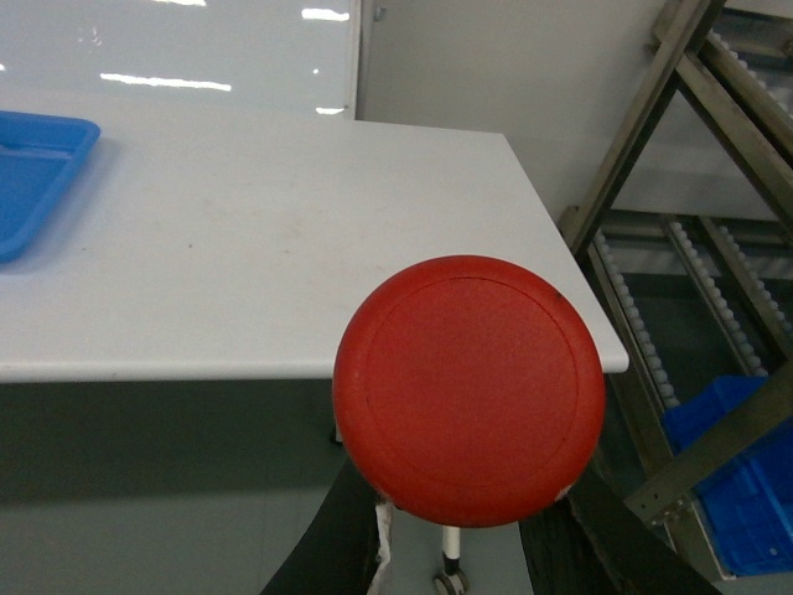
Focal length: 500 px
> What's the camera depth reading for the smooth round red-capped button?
Estimated at 2.6 in.
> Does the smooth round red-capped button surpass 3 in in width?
No.
